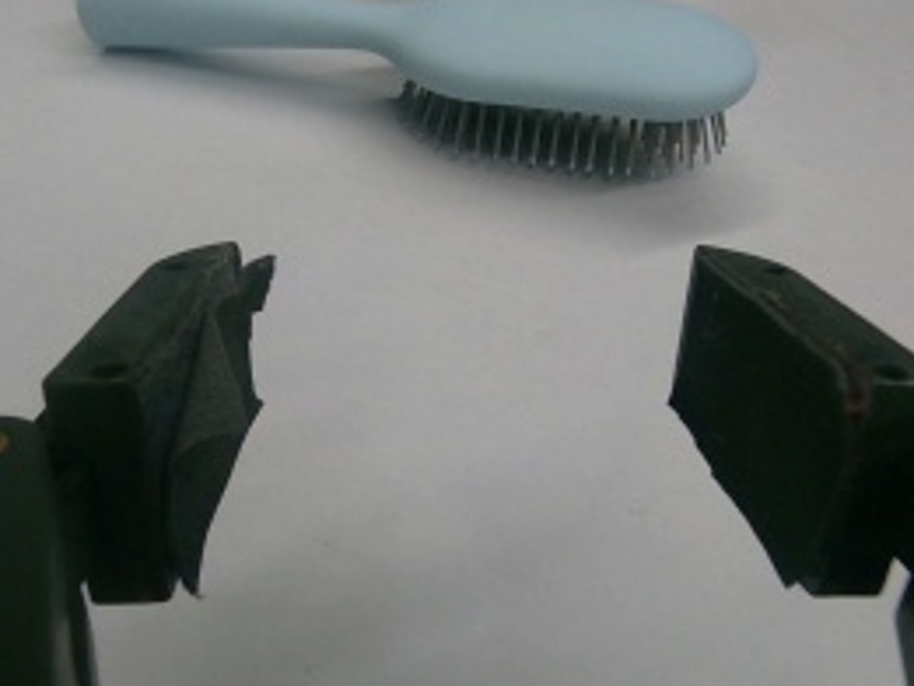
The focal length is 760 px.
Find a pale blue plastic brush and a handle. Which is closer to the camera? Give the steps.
Pale blue plastic brush: at (583, 82), depth ~ 22.7 cm
Handle: at (152, 5), depth ~ 25.4 cm
Depths: 22.7 < 25.4
Closer to the camera: pale blue plastic brush
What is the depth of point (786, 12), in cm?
39.6
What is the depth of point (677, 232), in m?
0.24
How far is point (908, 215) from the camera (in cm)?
27.1
